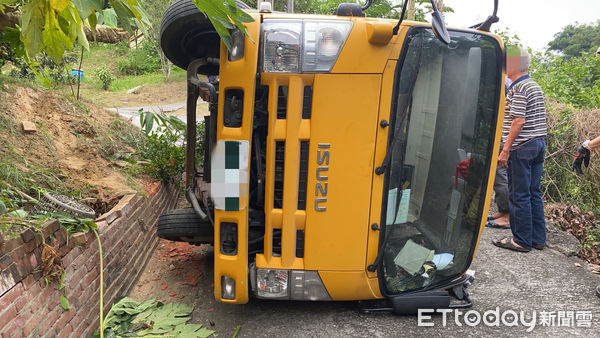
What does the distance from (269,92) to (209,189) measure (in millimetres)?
861

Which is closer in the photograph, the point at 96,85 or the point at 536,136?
the point at 536,136

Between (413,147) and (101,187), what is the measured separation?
8.81 ft

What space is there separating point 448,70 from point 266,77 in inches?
47.2

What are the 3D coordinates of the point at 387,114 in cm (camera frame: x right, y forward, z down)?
(54, 267, -34)

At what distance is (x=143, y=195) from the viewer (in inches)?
158

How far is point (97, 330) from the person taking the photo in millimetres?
2762

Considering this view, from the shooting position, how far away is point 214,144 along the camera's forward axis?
3.00 metres

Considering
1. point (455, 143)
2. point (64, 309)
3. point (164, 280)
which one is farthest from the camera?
point (164, 280)

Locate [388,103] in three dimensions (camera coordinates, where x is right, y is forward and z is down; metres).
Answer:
(0.54, 2.66, -0.40)

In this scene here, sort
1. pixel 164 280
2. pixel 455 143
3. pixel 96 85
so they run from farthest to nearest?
pixel 96 85 > pixel 164 280 > pixel 455 143

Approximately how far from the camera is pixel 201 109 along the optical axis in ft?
46.8

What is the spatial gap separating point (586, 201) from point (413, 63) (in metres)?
3.94

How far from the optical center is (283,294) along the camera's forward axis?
2.85 m

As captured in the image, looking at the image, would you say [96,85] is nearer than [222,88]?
No

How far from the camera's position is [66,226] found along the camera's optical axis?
2.66m

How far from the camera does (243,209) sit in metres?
2.74

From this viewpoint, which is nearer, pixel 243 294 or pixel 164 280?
pixel 243 294

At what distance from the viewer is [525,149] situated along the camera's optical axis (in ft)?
13.6

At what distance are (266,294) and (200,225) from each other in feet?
3.09

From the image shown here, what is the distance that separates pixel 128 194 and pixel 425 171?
2.51 meters

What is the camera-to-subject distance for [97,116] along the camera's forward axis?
578cm

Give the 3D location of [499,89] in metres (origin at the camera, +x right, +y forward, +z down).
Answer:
(1.34, 2.90, -0.53)
